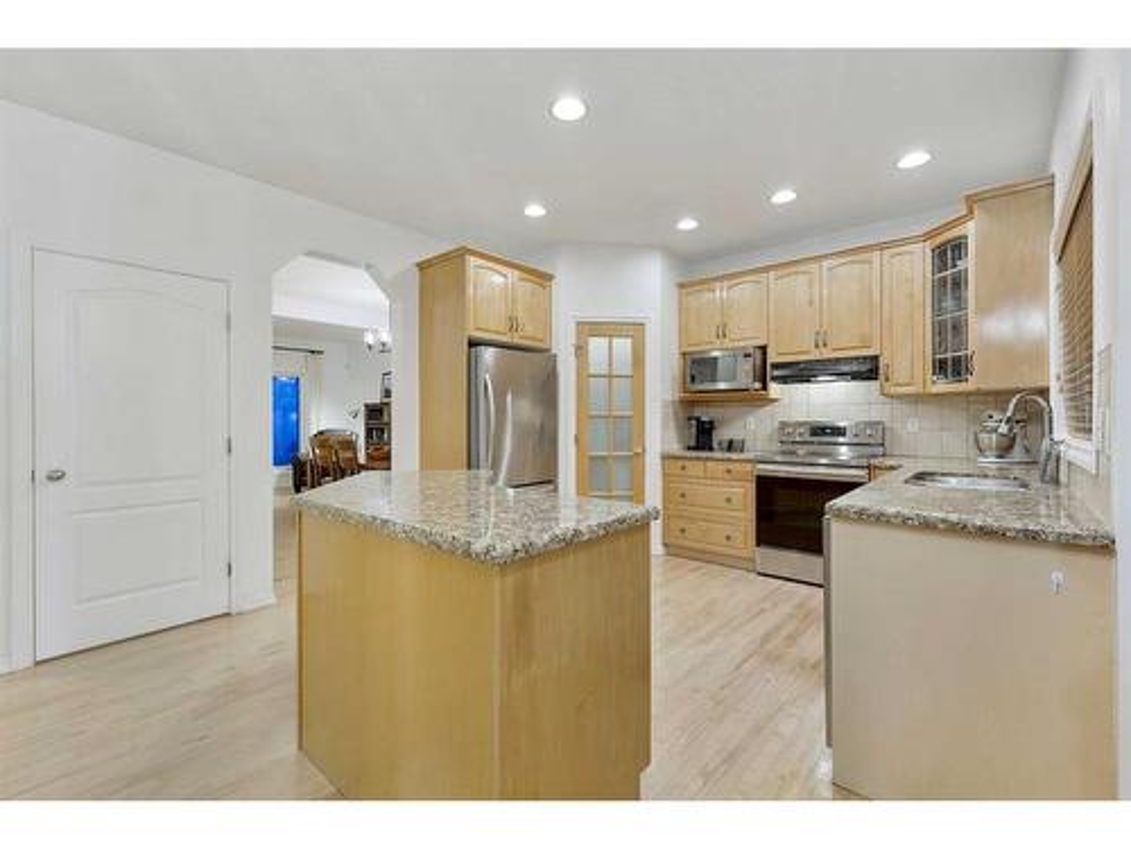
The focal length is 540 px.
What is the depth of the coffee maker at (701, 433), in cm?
471.9
